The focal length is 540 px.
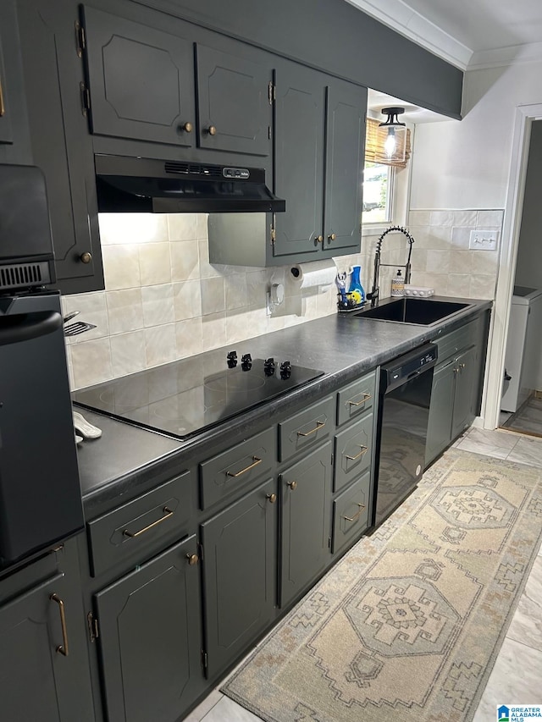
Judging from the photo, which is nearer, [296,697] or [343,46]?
[296,697]

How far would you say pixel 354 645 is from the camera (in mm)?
2031

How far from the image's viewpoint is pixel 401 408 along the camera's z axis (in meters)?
2.68

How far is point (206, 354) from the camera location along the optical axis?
2.39m

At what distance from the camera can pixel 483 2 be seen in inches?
100

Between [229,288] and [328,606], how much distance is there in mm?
1436

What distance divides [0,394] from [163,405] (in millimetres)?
846

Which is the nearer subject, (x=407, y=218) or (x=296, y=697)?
(x=296, y=697)

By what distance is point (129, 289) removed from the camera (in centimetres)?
203

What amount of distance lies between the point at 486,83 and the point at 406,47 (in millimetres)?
981

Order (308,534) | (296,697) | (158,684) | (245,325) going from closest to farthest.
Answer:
1. (158,684)
2. (296,697)
3. (308,534)
4. (245,325)

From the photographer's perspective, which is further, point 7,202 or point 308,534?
point 308,534

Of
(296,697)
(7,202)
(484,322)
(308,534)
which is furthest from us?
(484,322)

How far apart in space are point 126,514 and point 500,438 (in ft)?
10.5

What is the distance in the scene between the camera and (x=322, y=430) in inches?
83.4

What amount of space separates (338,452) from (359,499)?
0.40 meters

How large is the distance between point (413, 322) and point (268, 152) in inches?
82.3

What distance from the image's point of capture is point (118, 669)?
1392 millimetres

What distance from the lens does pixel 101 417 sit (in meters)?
1.68

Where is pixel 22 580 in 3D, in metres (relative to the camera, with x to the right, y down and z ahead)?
(-0.52, 0.46, 1.14)

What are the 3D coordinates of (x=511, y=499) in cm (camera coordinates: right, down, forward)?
(135, 78, 303)

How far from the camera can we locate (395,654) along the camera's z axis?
6.55ft

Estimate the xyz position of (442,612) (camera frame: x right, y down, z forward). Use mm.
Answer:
(700, 1027, 2207)
